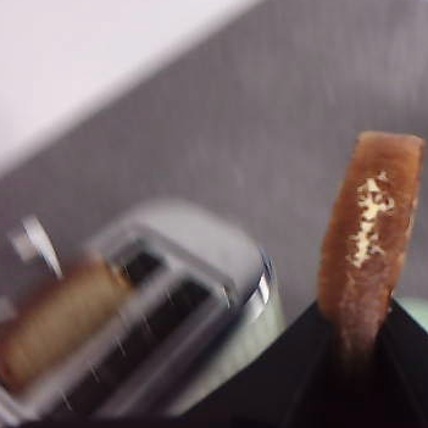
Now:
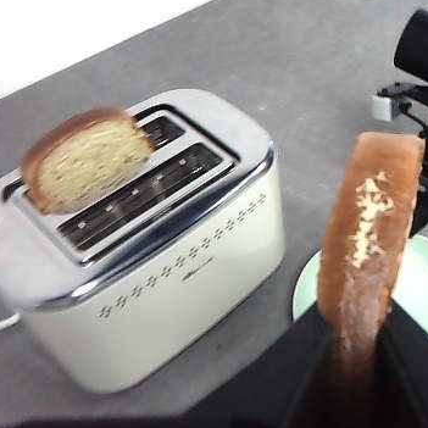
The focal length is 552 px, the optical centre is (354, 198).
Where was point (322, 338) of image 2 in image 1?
on the gripper
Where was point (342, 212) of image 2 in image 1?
moved
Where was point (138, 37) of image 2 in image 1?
[95, 116]
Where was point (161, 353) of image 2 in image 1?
out of view
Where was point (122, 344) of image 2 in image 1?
out of view
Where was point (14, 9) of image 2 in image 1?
out of view
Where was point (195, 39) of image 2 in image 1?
[157, 110]
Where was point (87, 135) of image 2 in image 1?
[59, 295]
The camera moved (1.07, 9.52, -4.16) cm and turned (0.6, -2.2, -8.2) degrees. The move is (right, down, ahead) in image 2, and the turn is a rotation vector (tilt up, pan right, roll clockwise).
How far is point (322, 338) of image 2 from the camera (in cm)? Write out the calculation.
In image 1: it moves with the camera, so can't triangulate
Depth ≈ 10.5 cm
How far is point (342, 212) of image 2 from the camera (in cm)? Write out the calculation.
In image 1: it moved, so can't triangulate
Depth ≈ 11.2 cm
